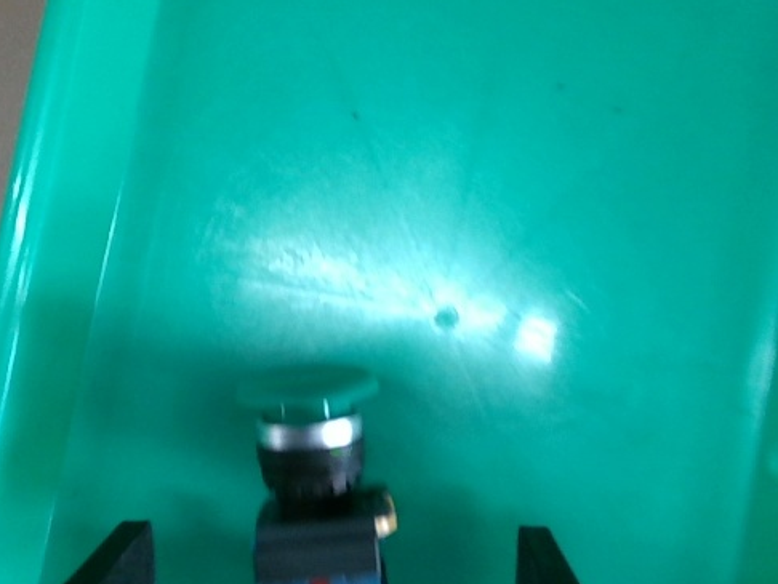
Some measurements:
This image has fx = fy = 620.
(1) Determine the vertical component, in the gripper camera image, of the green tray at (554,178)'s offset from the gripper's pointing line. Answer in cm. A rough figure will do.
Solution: up 10 cm
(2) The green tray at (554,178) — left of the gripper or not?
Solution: nope
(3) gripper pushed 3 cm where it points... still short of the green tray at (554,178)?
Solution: yep
